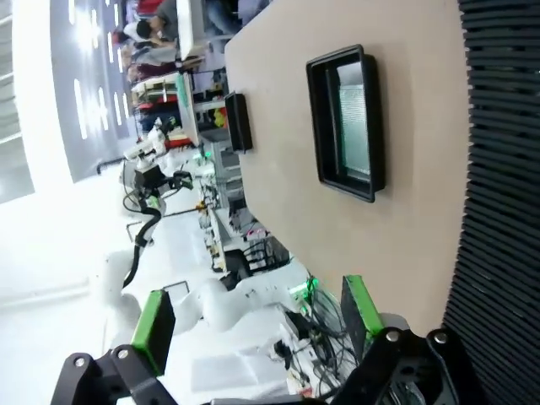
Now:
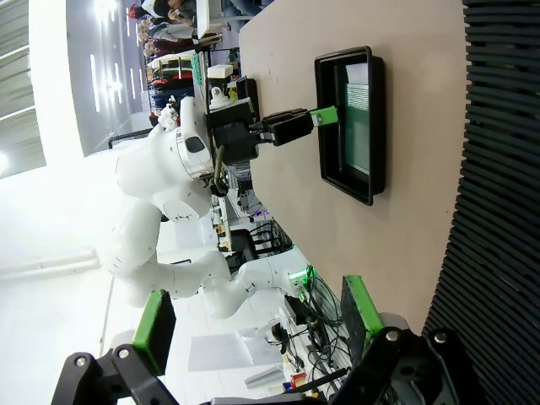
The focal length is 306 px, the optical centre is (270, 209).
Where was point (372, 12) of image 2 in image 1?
[362, 13]
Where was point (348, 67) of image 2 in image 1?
[340, 69]
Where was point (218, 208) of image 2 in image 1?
[211, 229]
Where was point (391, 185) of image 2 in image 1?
[392, 183]
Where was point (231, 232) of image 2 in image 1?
[225, 252]
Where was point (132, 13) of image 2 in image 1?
[114, 38]
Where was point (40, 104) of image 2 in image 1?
[25, 131]
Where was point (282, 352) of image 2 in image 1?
[286, 368]
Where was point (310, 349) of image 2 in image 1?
[315, 363]
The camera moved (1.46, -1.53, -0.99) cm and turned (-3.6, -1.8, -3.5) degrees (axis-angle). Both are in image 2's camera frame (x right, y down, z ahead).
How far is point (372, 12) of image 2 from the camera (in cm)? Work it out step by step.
Same point in image 1: (362, 13)
Lens distortion: too large to triangulate
Depth by eye: about 30.0 cm
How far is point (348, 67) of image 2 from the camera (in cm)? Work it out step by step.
Same point in image 1: (340, 69)
Lens distortion: too large to triangulate
Depth by eye: about 38.5 cm
